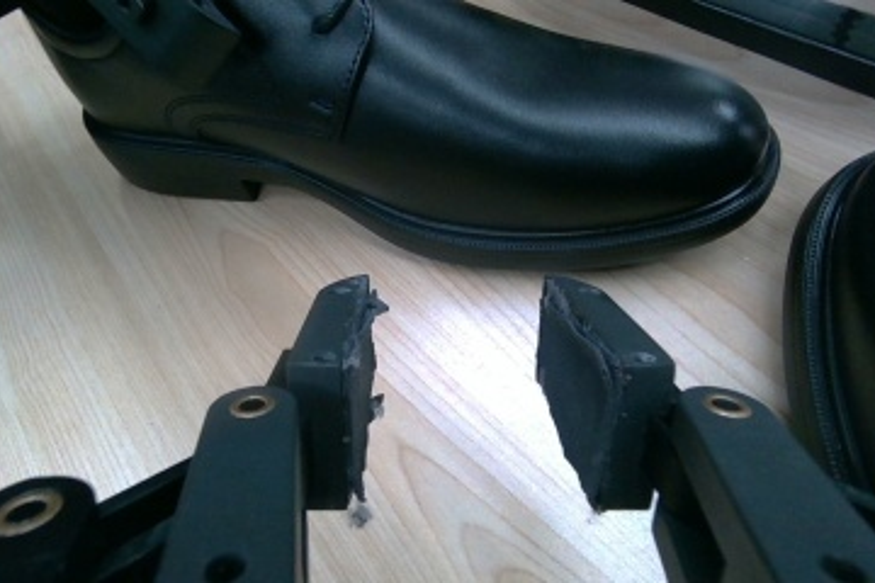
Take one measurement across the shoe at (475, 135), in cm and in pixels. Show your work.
Real size ~ 25.1 cm
Edges: (40, 32), (758, 203)
Size in pixels = sqrt((758 - 40)**2 + (203 - 32)**2) = 738 px
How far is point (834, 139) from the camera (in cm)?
20.1
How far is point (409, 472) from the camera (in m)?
0.166
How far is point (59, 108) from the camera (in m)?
0.314
